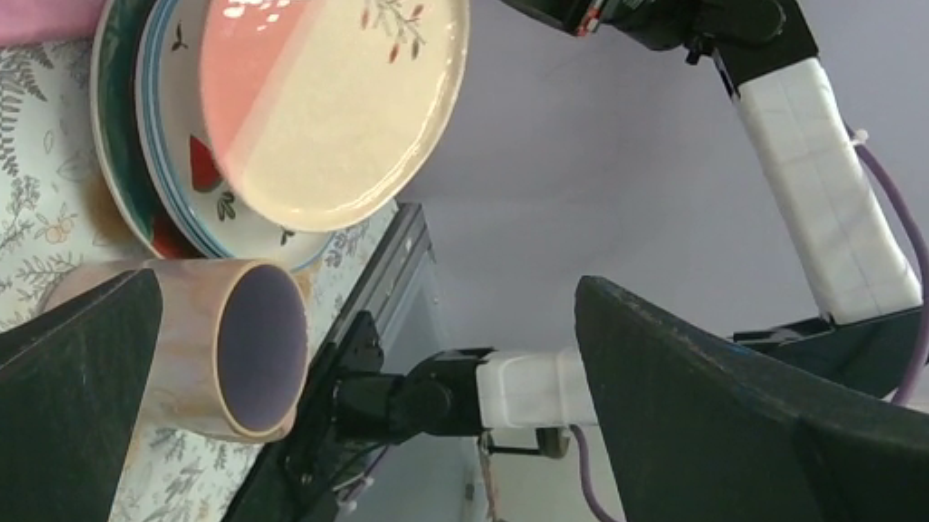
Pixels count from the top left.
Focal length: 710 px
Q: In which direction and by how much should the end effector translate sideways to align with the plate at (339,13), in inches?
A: 0.7 in to the left
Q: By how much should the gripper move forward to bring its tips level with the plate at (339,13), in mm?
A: ~257 mm
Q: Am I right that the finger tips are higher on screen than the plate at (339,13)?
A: no
